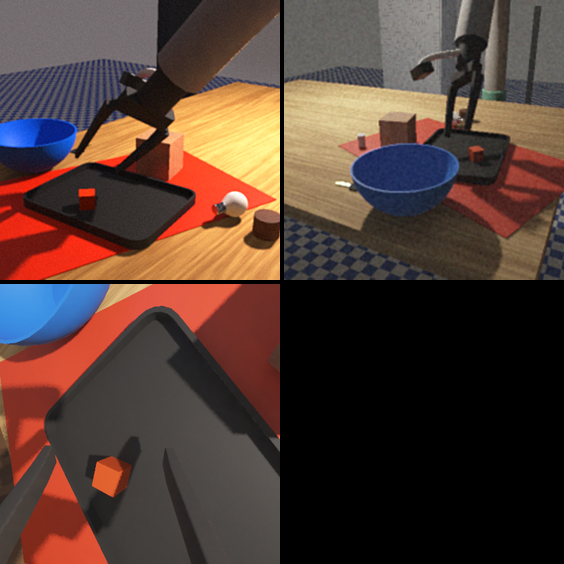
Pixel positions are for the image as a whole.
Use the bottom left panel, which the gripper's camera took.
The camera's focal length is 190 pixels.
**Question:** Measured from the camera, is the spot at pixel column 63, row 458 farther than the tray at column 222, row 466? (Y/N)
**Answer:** Y

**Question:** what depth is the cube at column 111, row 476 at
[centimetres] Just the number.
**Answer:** 17.3

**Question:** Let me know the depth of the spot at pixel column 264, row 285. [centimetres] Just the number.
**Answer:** 14.2

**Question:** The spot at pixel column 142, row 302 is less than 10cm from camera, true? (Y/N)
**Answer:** N

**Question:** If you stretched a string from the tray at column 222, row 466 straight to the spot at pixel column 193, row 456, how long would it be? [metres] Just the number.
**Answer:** 0.022

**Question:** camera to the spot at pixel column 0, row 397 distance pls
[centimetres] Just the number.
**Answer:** 28.7

